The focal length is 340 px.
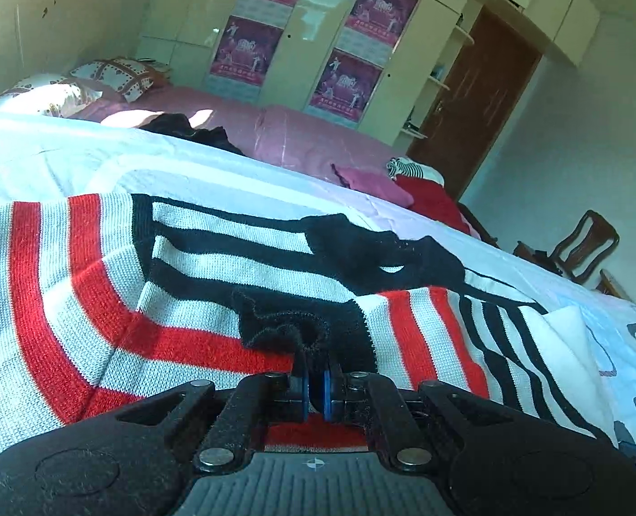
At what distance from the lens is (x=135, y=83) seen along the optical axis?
1.190 m

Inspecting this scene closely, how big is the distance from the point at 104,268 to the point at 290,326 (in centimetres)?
9.7

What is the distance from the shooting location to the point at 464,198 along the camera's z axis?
3.454 meters

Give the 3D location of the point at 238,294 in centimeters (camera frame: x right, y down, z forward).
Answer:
(-4.1, 1.9, 17.1)

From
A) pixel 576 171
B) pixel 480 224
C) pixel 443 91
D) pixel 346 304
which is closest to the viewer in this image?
pixel 346 304

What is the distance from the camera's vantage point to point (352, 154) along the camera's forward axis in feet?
4.701

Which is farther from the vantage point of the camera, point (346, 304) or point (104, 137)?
point (104, 137)

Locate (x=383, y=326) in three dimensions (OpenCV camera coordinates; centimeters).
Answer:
(3.6, 3.7, 18.2)

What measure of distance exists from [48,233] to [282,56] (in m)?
2.321

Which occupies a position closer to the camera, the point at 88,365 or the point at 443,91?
the point at 88,365

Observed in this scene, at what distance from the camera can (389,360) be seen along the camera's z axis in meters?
0.170

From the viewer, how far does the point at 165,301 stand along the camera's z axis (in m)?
0.150

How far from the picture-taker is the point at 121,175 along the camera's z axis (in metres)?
0.219

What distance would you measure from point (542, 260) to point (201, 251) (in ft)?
8.322

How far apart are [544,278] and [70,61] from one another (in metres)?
1.838

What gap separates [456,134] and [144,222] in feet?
11.058

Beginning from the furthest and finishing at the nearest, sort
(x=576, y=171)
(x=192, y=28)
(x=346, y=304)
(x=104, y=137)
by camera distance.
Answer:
(x=576, y=171), (x=192, y=28), (x=104, y=137), (x=346, y=304)

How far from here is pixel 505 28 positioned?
226.9cm

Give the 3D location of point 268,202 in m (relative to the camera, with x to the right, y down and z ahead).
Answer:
(-0.039, -0.044, 0.264)

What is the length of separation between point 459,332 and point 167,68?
7.907ft

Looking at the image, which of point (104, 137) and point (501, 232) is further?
point (501, 232)

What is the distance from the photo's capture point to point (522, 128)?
2.784 m

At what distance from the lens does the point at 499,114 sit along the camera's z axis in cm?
285.5
